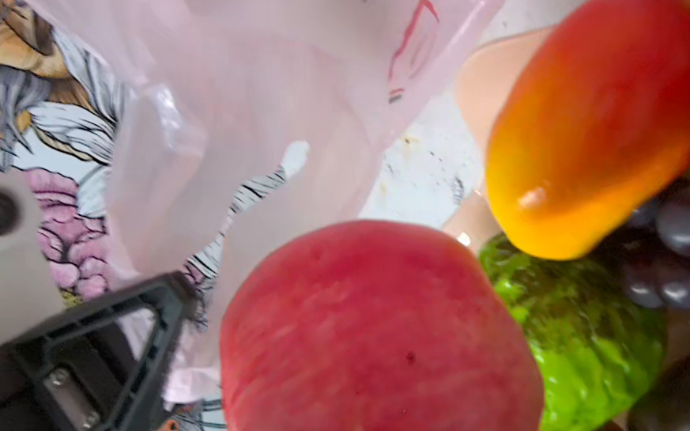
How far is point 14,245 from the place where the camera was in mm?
263

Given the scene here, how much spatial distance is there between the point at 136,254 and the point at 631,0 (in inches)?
7.87

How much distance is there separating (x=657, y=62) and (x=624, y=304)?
0.288 ft

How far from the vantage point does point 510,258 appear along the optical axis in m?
0.188

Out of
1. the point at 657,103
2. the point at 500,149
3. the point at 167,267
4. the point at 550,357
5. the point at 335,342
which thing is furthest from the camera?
the point at 167,267

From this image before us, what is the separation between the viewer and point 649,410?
17.6 centimetres

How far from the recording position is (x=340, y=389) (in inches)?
3.14

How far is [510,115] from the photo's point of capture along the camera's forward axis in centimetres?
13.8

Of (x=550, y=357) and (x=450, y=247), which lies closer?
(x=450, y=247)

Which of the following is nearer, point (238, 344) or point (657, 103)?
point (238, 344)

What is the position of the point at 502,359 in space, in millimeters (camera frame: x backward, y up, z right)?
(-85, -21, 25)

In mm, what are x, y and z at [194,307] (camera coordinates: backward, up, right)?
(-223, -34, -59)

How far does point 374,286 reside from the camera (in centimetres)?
8.7

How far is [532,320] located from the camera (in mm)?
173

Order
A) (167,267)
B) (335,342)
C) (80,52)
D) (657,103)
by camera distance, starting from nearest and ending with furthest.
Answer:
(335,342), (657,103), (167,267), (80,52)

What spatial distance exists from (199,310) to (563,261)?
0.486 feet

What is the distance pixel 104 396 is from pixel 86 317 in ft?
0.107

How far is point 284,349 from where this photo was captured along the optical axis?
0.085 m

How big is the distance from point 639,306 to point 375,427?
0.443 feet

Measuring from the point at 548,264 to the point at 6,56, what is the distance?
61.8cm

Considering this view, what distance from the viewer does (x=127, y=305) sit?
0.228 meters

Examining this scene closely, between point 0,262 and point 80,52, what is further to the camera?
point 80,52

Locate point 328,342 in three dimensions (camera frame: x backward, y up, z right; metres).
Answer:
(-0.083, -0.018, -0.002)
